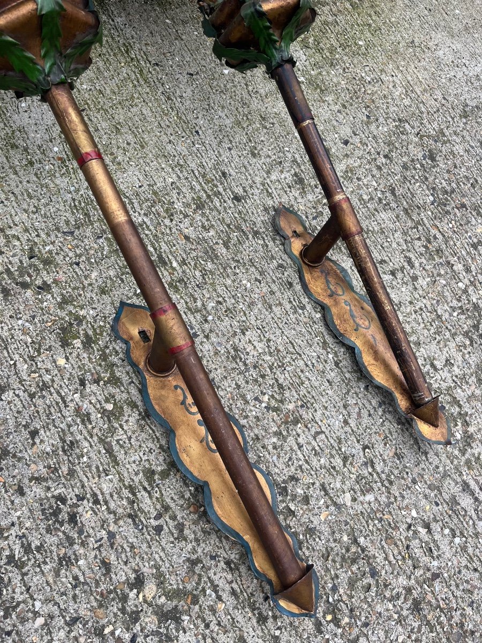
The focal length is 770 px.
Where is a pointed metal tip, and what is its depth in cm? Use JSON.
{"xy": [301, 592], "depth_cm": 69.6}
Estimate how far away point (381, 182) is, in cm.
102.3
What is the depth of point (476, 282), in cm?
98.4
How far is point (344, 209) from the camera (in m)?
0.827
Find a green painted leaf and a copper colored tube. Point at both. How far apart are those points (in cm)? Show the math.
Green painted leaf: pixel (51, 39), depth: about 70.8 cm
Copper colored tube: pixel (177, 335), depth: about 69.8 cm
Gap across the image: about 29.7 cm
Depth gap = 70.8 - 69.8 = 1.0 cm
Distance = sqrt(gap across the image^2 + depth gap^2) = sqrt(29.7^2 + 1.0^2) = 29.7 cm
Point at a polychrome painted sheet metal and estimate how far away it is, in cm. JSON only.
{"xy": [200, 452], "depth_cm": 78.5}
